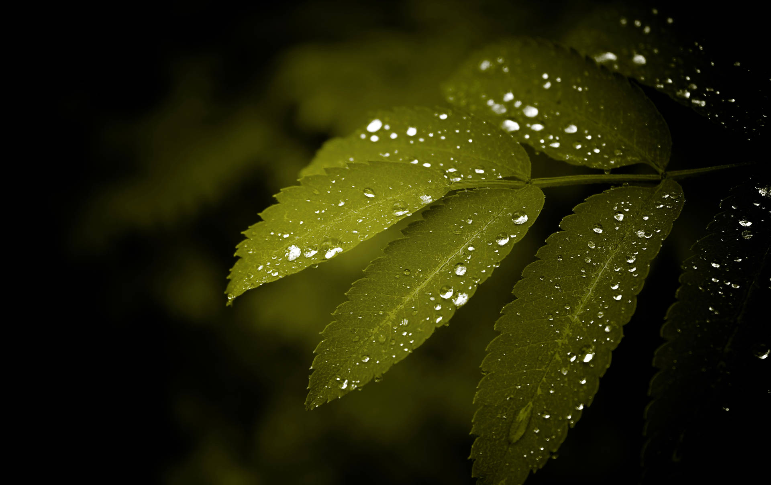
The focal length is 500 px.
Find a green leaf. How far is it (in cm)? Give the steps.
Pixel: (419, 285)
Edges: (305, 403), (532, 186)
Size in pixels = √((532 - 305)² + (403 - 186)²) = 314 px
Real size ≈ 4.1 cm
Distance from the camera = focal length · real size / size in pixels = 500 · 4.1 / 314 = 6.5 cm
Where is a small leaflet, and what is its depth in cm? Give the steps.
Pixel: (566, 328)
Edges: (482, 480), (665, 180)
Size in pixels = √((665 - 482)² + (480 - 180)²) = 351 px
Real size ≈ 4.4 cm
Distance from the camera = focal length · real size / size in pixels = 500 · 4.4 / 351 = 6.3 cm
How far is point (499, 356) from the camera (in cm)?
6.3
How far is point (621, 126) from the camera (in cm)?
7.6
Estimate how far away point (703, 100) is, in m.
0.07
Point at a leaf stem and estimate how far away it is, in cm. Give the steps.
Pixel: (593, 178)
Edges: (454, 187), (750, 164)
Size in pixels = √((750 - 454)² + (187 - 164)²) = 297 px
Real size ≈ 4.4 cm
Distance from the camera = focal length · real size / size in pixels = 500 · 4.4 / 297 = 7.4 cm
